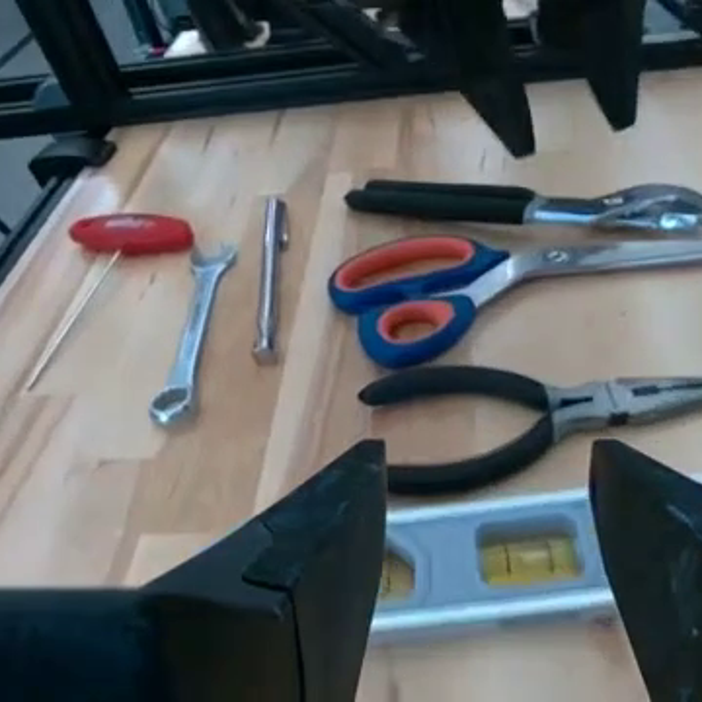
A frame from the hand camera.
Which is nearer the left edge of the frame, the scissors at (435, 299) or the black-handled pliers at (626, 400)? the scissors
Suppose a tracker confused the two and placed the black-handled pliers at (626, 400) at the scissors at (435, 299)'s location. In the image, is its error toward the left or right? left
